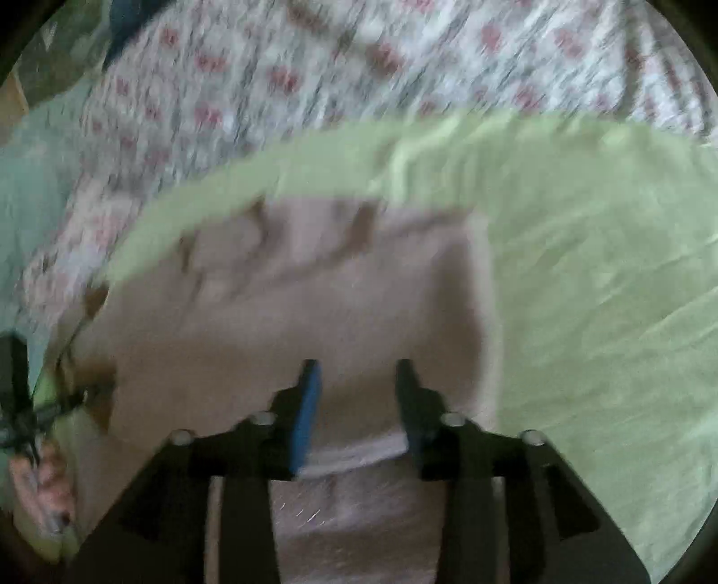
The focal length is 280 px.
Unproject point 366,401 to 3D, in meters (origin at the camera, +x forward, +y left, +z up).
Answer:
(0.144, -0.006, -0.057)

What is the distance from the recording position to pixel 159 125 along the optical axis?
314mm

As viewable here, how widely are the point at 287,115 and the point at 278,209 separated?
0.666ft

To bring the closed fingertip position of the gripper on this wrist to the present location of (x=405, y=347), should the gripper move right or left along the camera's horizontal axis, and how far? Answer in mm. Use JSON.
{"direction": "right", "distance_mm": 28}

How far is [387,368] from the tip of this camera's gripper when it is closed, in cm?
3.0

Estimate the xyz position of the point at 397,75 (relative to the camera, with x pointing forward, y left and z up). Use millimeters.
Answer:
(266, -52, 280)

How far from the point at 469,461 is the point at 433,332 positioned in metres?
0.10

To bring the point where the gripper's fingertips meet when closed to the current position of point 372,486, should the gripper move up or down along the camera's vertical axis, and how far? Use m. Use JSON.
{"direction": "down", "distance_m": 0.062}

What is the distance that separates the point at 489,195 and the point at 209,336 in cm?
26.2

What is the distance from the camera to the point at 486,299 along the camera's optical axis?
0.15m

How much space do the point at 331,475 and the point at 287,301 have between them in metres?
0.13

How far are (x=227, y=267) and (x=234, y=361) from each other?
0.11 metres

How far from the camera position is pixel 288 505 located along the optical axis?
12.3 centimetres

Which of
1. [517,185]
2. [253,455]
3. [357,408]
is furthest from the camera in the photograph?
[517,185]

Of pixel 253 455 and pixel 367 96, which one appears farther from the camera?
pixel 367 96

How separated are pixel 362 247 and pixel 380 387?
10.5cm

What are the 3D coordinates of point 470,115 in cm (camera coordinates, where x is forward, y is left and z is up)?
(27.3, -14.5, 22.9)

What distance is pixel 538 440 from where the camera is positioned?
0.06m

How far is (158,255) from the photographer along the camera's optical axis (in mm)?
330

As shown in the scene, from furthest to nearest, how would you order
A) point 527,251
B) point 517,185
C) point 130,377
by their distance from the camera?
point 130,377
point 517,185
point 527,251

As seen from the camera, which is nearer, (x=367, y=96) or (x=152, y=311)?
(x=152, y=311)

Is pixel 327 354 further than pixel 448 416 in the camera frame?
Yes

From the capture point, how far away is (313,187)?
276mm

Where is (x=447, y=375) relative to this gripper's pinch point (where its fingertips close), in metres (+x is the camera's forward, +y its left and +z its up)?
(0.005, -0.046, -0.004)

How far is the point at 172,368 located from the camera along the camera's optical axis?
0.21 metres

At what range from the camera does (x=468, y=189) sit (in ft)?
0.71

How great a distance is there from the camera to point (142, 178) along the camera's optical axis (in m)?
0.43
